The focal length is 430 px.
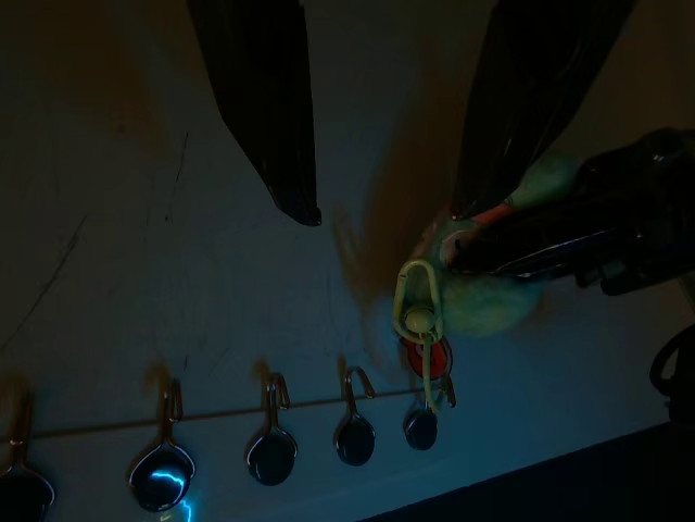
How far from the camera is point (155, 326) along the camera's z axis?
0.166 metres

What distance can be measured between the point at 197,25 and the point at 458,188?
64 millimetres

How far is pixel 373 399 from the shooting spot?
21.6 centimetres

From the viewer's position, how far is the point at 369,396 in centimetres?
21.6

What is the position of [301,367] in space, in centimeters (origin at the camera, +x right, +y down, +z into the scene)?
(-2.1, 4.5, 19.8)

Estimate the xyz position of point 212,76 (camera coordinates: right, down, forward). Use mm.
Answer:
(-23, -33, 74)

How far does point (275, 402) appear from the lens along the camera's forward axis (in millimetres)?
189

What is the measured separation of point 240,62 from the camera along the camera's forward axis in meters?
0.070

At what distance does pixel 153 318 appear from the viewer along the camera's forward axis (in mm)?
166

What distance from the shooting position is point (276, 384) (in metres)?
0.191

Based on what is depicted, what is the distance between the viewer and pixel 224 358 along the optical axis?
0.589 feet

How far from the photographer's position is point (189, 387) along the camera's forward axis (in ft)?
0.556

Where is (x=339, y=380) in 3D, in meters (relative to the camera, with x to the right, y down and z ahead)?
(-0.004, 0.053, 0.208)
